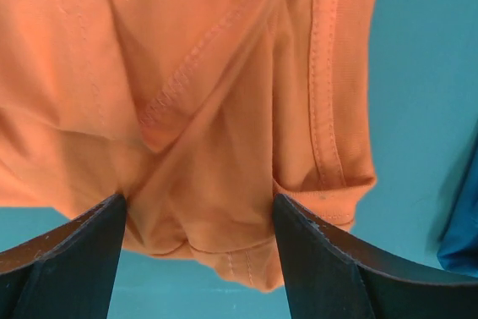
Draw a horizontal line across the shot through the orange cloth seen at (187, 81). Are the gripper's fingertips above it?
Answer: no
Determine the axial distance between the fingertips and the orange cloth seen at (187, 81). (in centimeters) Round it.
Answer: around 3 centimeters
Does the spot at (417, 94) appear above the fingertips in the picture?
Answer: yes
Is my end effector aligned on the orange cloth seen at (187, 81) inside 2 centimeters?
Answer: no
